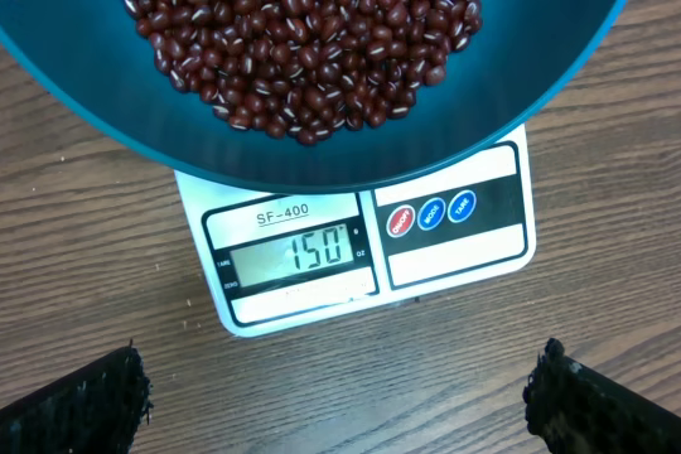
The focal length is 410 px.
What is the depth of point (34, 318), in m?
0.194
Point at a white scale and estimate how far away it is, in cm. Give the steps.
Position in the image: (313, 257)
Edge pixels: (199, 256), (532, 211)
Span in pixels = √((532 - 199)² + (256 - 211)²) = 336 px
Actual span ≈ 15.2 cm
Distance = focal length · actual span / span in pixels = 410 · 15.2 / 336 = 18.5 cm
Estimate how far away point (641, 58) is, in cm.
20.4
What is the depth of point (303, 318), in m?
0.191
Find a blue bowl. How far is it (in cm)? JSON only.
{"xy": [72, 39], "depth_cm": 10.9}
